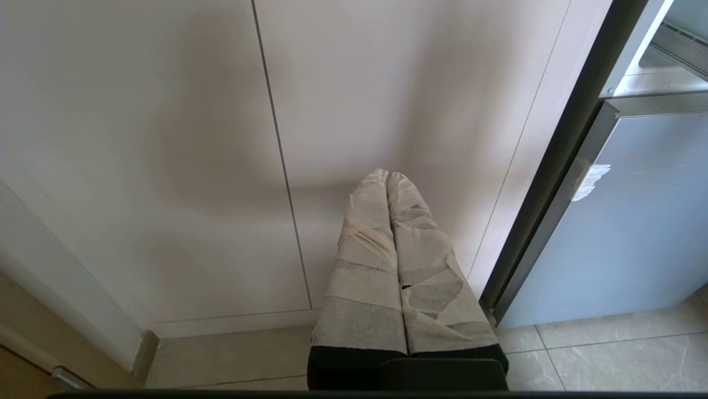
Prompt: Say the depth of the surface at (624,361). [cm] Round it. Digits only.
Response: 108

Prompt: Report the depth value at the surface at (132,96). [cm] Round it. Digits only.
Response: 54

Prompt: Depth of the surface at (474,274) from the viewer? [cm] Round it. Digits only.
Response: 103

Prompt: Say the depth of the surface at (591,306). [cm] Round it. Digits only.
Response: 108

